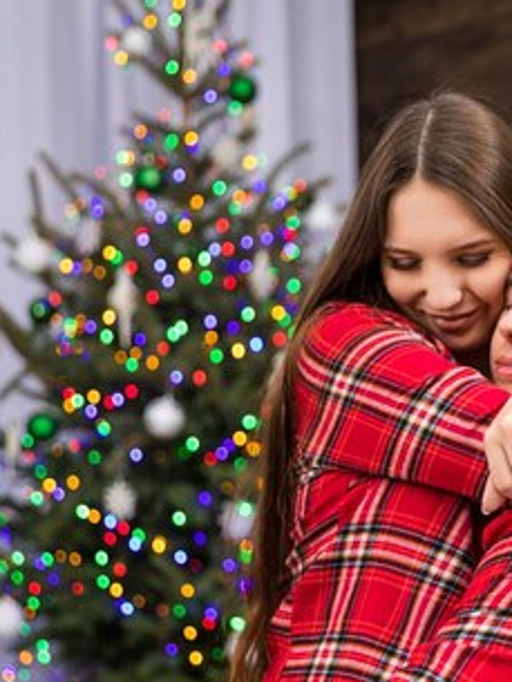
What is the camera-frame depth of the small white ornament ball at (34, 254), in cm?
414.8
